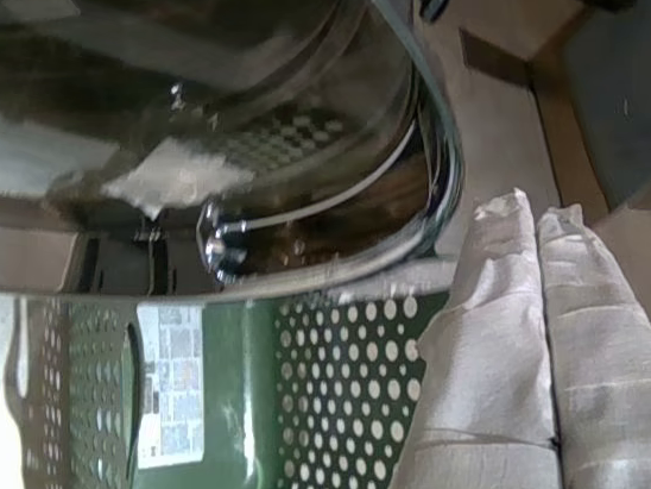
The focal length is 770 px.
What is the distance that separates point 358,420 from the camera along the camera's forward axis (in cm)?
73.0

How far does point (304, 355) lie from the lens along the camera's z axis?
0.80 m

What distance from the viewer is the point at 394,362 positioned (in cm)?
66.2

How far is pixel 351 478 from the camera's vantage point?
0.73 meters

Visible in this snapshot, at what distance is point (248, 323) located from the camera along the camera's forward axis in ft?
2.90

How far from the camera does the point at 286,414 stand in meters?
0.83

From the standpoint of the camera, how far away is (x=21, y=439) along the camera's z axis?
0.81 metres
